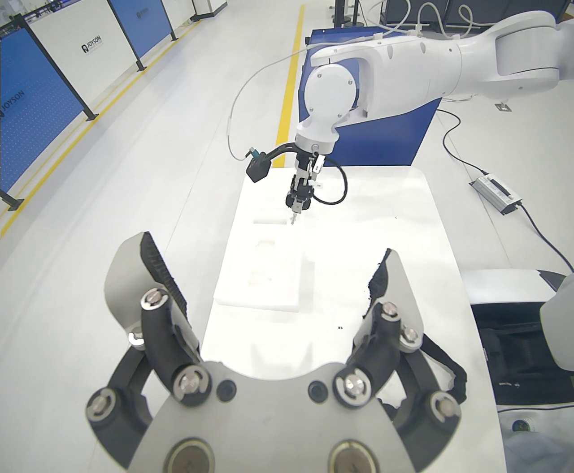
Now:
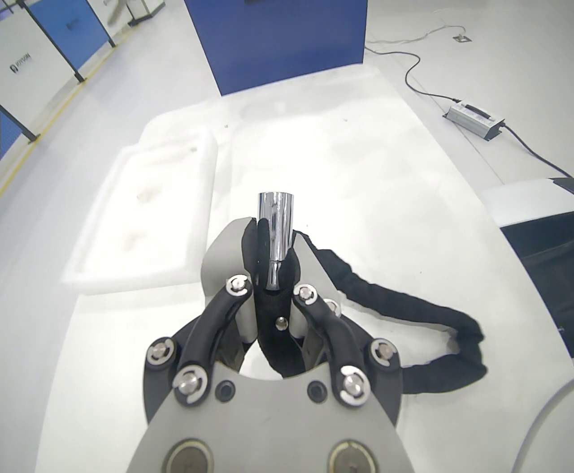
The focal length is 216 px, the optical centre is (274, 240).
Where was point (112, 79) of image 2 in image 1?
[172, 76]
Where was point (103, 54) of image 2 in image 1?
[164, 45]
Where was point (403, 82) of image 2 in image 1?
[441, 143]
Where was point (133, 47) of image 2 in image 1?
[194, 45]
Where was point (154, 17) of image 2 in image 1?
[216, 16]
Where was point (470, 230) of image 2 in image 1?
[456, 316]
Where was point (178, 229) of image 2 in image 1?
[290, 280]
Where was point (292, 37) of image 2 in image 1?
[366, 138]
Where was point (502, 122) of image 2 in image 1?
[519, 201]
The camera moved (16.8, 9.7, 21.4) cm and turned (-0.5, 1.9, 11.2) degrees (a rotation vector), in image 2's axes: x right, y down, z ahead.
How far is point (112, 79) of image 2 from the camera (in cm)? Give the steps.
In image 1: (172, 76)
Lens distortion: too large to triangulate
Depth ~ 270.4 cm
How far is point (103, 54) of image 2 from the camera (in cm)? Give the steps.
In image 1: (164, 45)
Lens distortion: too large to triangulate
Depth ~ 353.9 cm
